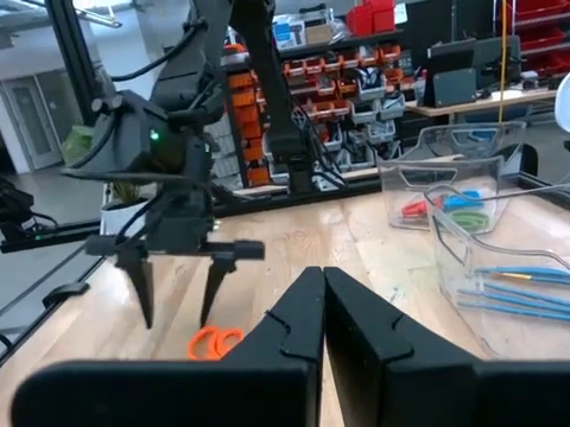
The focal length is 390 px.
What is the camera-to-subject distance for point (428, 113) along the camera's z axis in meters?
2.237

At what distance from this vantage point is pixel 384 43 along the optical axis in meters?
2.243

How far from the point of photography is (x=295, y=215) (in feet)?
2.366

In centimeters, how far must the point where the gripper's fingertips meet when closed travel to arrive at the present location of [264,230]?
56.8

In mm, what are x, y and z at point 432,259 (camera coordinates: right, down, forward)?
(185, 57, 481)

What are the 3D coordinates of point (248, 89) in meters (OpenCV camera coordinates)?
(-0.261, -0.887, 2.748)

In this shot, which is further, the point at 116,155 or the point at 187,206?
the point at 187,206

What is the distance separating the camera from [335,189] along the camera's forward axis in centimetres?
77.3

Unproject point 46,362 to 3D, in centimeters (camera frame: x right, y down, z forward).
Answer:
(-25.8, 16.1, 41.1)

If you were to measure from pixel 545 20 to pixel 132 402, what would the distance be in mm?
5709

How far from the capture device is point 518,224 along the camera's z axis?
1.726 ft

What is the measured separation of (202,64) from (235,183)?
8.950ft

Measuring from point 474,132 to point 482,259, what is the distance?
35.8 cm

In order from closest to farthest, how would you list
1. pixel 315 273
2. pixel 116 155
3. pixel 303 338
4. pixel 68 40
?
pixel 303 338
pixel 315 273
pixel 116 155
pixel 68 40

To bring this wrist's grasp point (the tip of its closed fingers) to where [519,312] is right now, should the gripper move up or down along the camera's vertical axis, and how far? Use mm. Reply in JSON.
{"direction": "down", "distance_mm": 72}

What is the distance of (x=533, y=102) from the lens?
2150 millimetres

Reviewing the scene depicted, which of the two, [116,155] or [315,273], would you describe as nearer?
[315,273]

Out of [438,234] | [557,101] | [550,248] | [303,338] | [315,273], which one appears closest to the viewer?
[303,338]

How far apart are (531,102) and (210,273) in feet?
7.809

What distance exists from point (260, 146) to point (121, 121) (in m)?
2.629

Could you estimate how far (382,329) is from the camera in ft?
0.224

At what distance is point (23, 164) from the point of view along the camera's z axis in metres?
4.986

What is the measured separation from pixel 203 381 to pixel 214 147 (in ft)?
1.426

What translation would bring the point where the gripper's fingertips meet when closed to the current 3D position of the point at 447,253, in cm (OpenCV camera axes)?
(14.8, 2.0, 26.7)

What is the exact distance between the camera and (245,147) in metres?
2.982

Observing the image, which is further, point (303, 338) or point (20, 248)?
point (20, 248)

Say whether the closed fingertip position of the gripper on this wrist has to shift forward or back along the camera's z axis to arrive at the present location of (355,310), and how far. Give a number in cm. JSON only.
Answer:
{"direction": "back", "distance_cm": 3.2}
